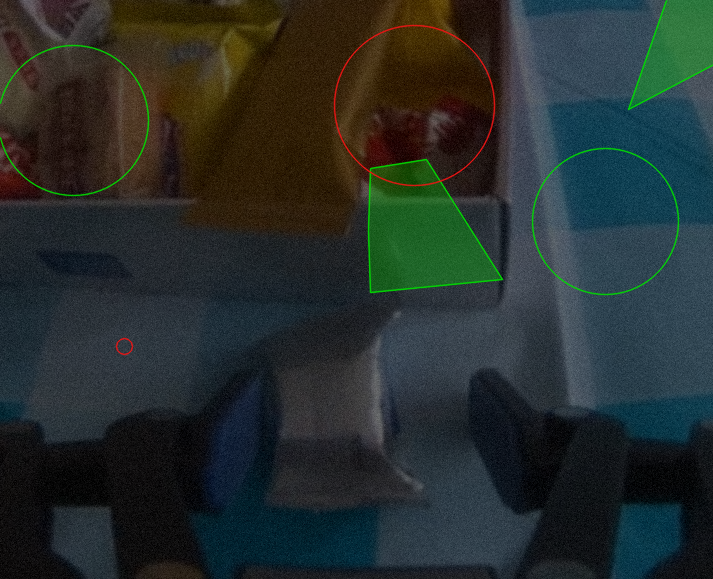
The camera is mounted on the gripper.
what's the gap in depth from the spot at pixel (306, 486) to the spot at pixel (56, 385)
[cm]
4.2

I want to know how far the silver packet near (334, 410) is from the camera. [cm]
15.4

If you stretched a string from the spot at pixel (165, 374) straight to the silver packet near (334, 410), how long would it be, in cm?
6.2

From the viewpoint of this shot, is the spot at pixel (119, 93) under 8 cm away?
No

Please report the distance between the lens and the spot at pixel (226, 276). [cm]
18.6

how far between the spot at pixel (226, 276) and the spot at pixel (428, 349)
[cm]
6.0

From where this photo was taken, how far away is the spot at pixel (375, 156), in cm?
18.2

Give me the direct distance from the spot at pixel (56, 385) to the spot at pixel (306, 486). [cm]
9.3

